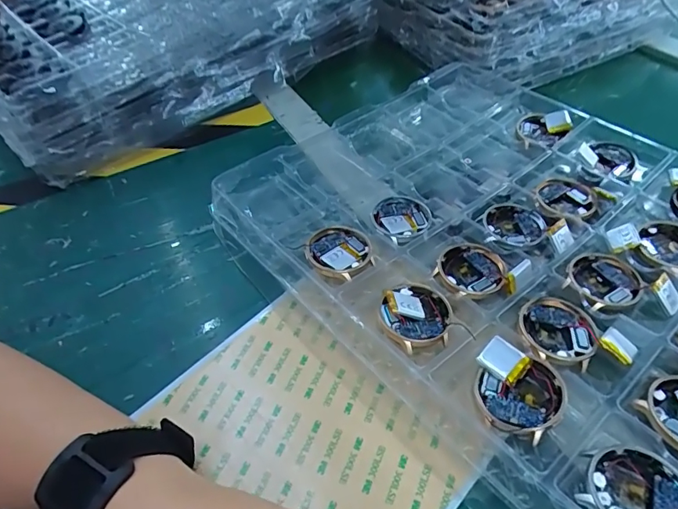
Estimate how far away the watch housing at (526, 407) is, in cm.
23.6
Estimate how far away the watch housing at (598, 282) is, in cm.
30.0
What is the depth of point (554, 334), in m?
0.266
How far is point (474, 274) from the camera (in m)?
0.300
